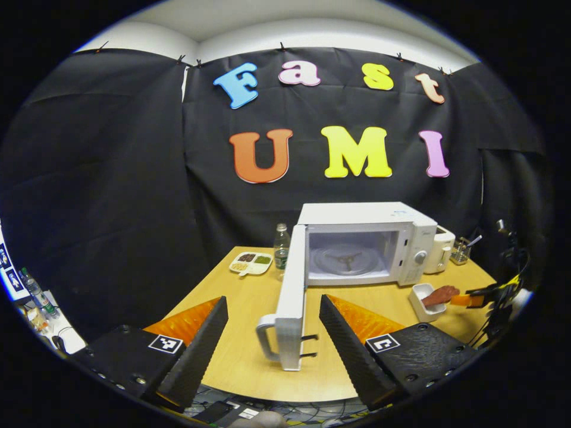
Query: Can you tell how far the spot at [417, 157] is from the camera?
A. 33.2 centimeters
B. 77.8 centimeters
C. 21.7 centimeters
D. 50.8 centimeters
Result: B.
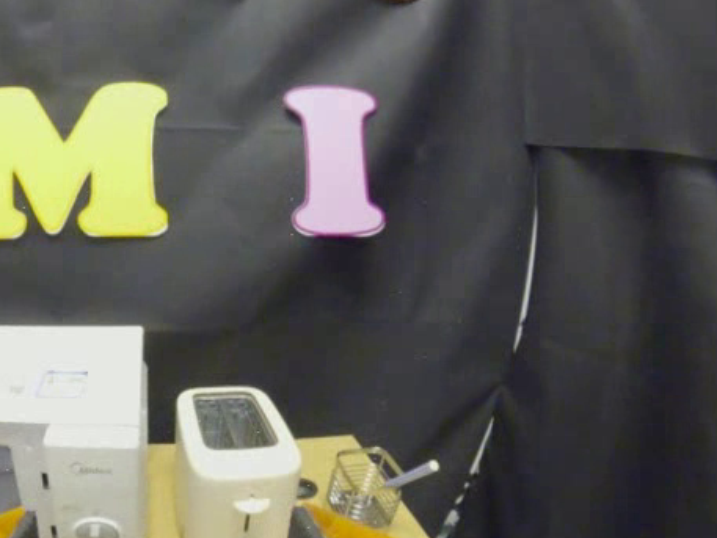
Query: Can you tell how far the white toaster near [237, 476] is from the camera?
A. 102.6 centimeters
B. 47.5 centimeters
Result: B.
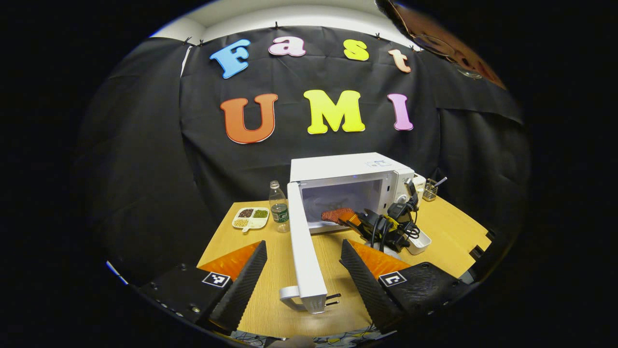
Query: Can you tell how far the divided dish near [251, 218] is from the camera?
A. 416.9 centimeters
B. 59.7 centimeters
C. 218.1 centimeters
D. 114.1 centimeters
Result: B.
